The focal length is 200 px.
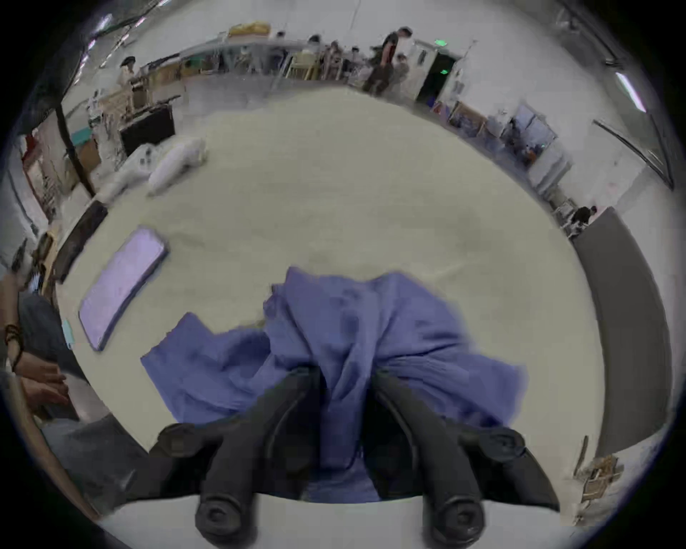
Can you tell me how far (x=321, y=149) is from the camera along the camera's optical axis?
40.3cm

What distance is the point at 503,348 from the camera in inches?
9.51

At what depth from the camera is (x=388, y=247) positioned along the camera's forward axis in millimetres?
286

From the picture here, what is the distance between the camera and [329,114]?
0.572 metres

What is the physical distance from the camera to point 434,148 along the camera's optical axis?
0.626 meters

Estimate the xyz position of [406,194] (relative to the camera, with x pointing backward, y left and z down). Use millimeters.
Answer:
(-377, -127, -164)

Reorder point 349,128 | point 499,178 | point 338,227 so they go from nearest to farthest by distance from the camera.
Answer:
point 338,227, point 349,128, point 499,178

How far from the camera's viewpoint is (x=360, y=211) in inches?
12.29

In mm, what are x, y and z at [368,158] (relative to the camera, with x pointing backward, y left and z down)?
(-425, -60, -274)

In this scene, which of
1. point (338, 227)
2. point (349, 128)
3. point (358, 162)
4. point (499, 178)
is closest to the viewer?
point (338, 227)

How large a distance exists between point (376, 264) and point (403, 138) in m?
0.597

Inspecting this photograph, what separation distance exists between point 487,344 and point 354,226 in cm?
26.9

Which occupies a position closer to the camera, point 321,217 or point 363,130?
point 321,217

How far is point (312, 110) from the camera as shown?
569mm

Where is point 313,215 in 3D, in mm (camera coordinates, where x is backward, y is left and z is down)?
(-285, 42, -87)

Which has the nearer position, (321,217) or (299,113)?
(321,217)

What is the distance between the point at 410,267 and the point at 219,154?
1.432 feet

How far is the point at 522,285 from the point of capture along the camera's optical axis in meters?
0.335

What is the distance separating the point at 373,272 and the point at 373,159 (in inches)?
12.83

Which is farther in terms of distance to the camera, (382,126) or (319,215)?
(382,126)

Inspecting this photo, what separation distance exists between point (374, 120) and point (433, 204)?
535 millimetres

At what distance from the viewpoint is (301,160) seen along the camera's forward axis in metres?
0.359

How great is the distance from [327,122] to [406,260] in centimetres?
53.4
